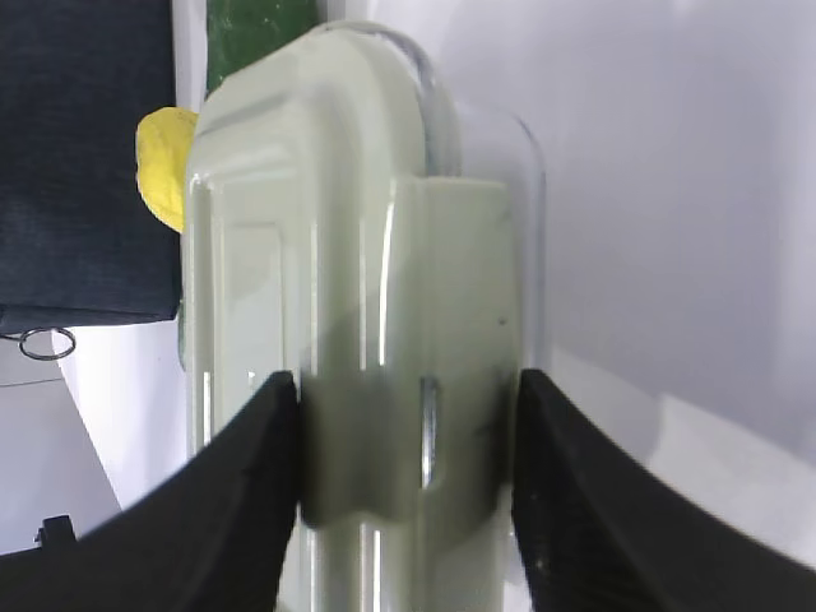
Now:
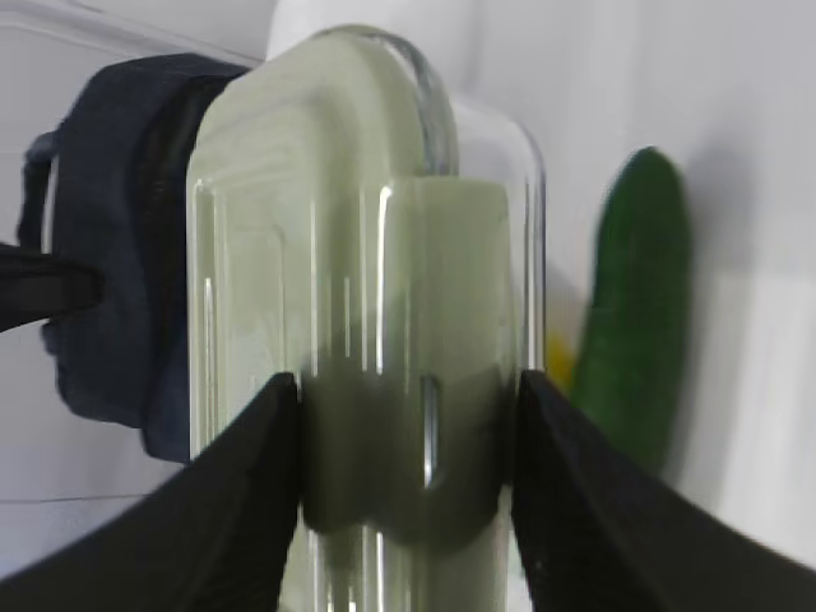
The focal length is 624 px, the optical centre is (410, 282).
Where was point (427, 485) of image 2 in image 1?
moved
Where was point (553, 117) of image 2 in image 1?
out of view
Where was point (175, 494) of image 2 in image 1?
on the gripper
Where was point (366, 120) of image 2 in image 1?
moved
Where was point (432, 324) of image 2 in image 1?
moved
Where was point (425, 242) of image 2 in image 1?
moved
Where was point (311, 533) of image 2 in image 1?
moved
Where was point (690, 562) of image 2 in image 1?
on the gripper
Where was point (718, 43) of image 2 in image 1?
out of view
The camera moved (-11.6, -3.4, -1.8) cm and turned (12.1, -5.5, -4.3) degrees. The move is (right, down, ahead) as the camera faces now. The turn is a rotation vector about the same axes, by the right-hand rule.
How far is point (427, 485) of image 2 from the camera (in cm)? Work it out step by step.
Match in image 1: it moved, so can't triangulate
Estimated depth ≈ 9.4 cm
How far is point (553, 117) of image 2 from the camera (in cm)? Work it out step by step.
Match in image 1: out of view, so can't triangulate
Estimated depth ≈ 32.9 cm
